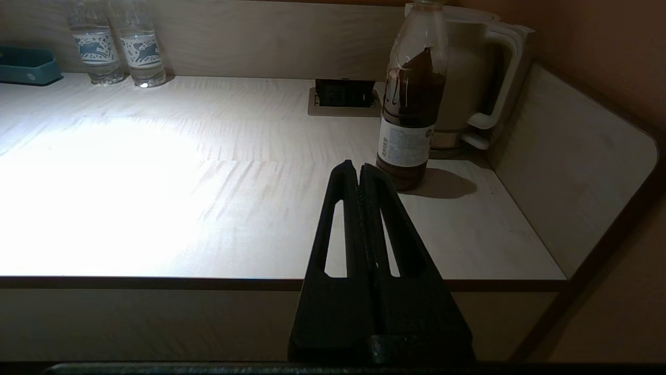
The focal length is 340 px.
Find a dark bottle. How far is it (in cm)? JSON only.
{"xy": [417, 64], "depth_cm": 34.2}
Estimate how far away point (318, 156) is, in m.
0.487
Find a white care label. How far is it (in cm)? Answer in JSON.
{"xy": [95, 45], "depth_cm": 61.9}
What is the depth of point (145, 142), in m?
0.499
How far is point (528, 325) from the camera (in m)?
0.385
